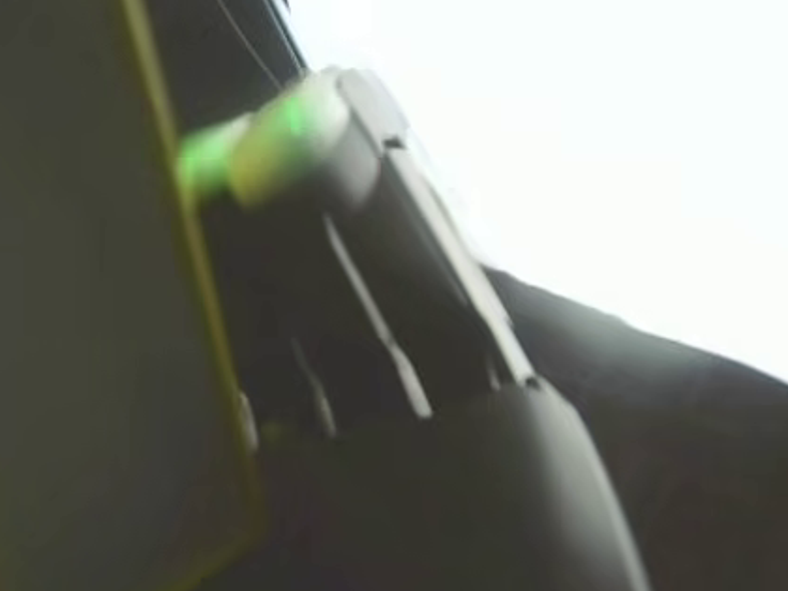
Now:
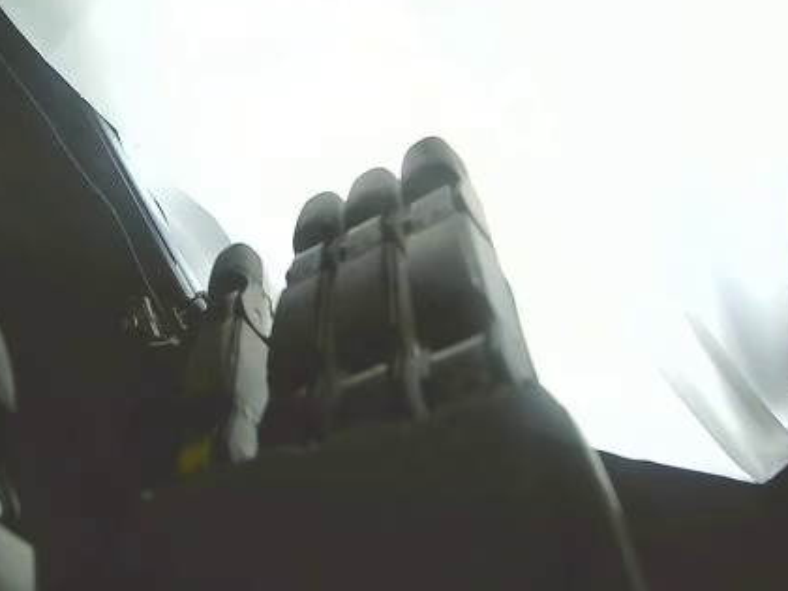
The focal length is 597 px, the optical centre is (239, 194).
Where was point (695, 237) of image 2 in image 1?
out of view
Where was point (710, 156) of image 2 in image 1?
out of view
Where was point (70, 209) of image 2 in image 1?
[231, 93]
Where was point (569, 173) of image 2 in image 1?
out of view
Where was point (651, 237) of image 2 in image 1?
out of view
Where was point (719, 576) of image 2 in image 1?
out of view
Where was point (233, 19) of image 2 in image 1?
out of view
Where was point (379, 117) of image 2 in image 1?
out of view
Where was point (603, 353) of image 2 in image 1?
out of view
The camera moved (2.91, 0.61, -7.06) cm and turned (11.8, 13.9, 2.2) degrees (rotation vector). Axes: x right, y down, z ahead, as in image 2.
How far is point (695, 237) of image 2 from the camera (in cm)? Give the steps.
In image 1: out of view, so can't triangulate
Estimated depth ≈ 30.3 cm
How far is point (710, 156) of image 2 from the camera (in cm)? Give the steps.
In image 1: out of view, so can't triangulate
Estimated depth ≈ 27.8 cm
